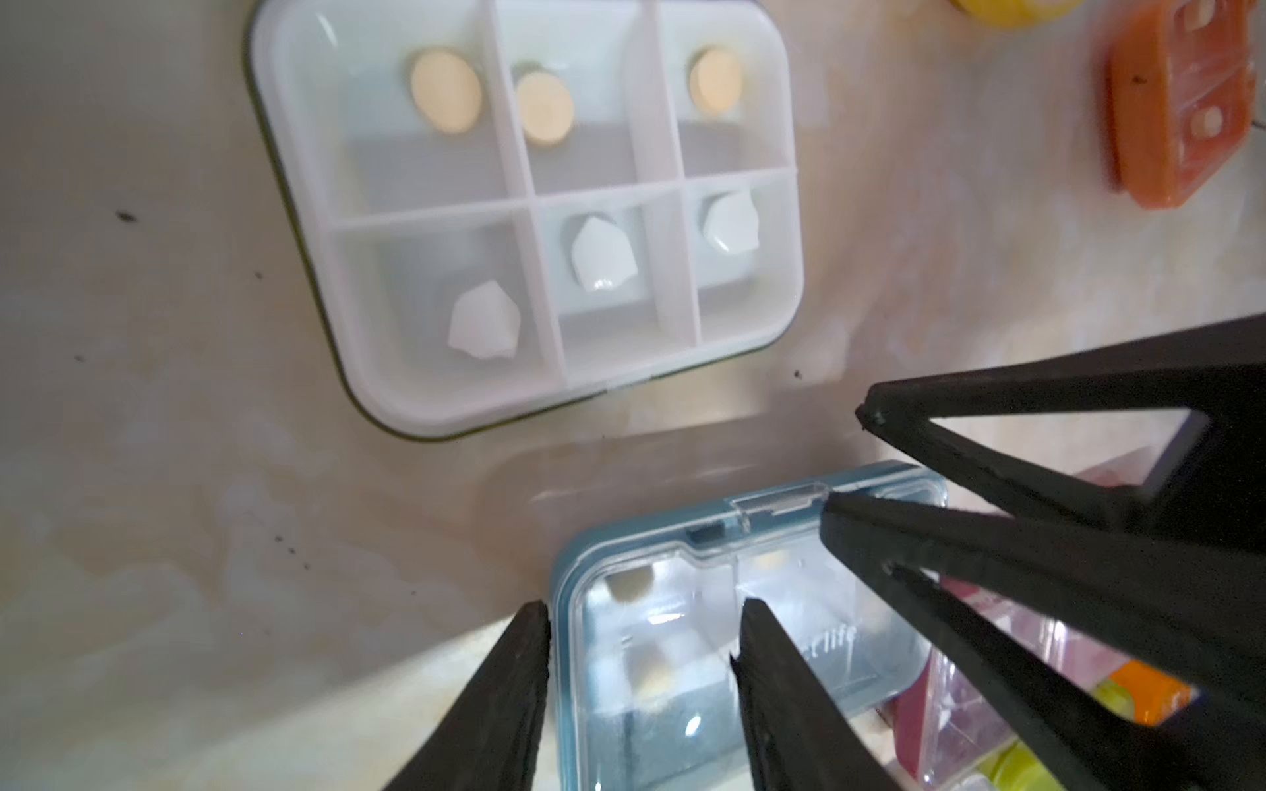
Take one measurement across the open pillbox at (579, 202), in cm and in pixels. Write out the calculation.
Physical size ≈ 9.3 cm
Edge pixels: (295, 223), (796, 187)
Apparent size = √((796 − 295)² + (223 − 187)²) = 502 px
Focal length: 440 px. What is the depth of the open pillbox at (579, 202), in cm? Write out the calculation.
Distance = focal length × physical size ÷ apparent size = 440 × 9.3 ÷ 502 = 8.2 cm
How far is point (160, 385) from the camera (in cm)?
7.2
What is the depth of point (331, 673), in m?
0.089
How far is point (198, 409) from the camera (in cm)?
7.4
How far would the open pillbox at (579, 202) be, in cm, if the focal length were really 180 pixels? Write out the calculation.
Distance = focal length × physical size ÷ apparent size = 180 × 9.3 ÷ 502 = 3.3 cm
